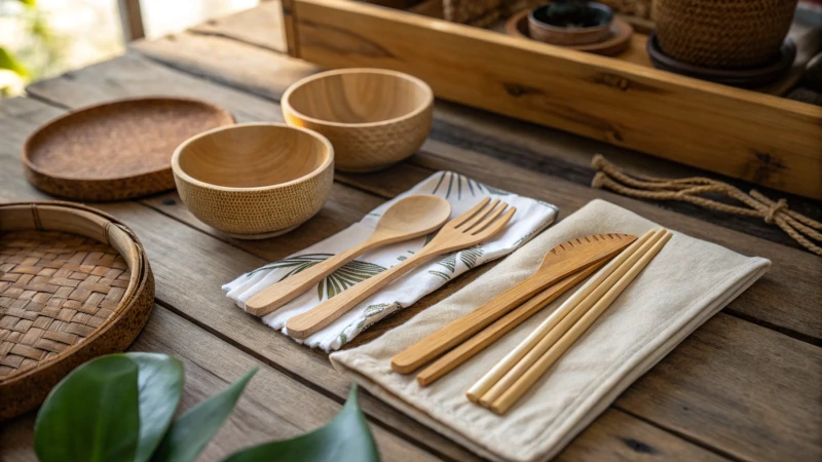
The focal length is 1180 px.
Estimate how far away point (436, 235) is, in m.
0.81
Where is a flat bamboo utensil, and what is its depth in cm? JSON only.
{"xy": [513, 297], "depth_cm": 72.7}
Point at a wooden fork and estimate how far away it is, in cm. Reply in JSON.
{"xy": [438, 246], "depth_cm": 78.8}
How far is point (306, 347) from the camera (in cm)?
72.4
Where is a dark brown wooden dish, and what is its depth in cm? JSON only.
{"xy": [115, 147], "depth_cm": 94.0}
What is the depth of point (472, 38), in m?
0.98
